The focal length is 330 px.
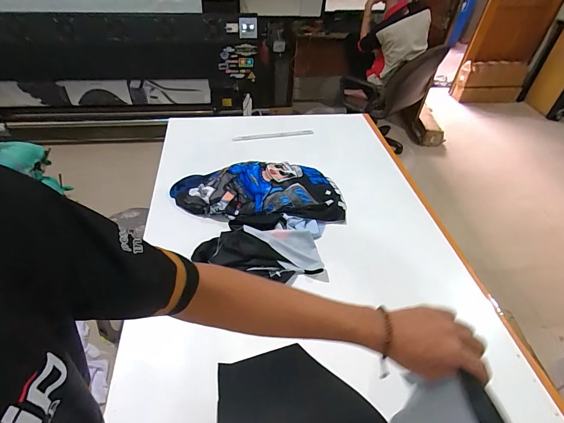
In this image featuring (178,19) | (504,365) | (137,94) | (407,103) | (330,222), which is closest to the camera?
(504,365)

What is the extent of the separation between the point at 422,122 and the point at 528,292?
1.340 m

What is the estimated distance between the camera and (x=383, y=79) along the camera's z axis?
2103 millimetres

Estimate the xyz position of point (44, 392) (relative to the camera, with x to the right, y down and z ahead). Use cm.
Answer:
(-17.7, 13.5, 22.8)

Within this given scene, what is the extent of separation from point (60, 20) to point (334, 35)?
1785 millimetres

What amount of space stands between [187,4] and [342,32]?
1040 millimetres

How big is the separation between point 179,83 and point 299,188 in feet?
6.172

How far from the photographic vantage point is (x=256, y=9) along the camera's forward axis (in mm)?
2156

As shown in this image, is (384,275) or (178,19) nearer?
(384,275)

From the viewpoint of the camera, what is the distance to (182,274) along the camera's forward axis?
35.1 centimetres

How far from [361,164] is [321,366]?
71.2 cm

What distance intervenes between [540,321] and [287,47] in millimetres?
2320

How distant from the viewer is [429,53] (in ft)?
5.997

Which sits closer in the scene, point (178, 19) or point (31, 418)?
point (31, 418)

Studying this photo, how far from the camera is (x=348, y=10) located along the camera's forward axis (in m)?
2.222

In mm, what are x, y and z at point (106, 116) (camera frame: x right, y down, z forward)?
(-1350, -726, 2488)

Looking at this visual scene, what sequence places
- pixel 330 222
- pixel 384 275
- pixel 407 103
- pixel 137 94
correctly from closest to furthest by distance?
pixel 384 275, pixel 330 222, pixel 407 103, pixel 137 94

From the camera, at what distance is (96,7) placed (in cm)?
213.1

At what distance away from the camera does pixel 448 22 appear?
6.801ft

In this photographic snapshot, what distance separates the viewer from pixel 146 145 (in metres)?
2.669

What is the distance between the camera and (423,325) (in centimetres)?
40.0

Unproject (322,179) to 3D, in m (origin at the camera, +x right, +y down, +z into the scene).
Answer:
(0.112, -0.089, 0.941)
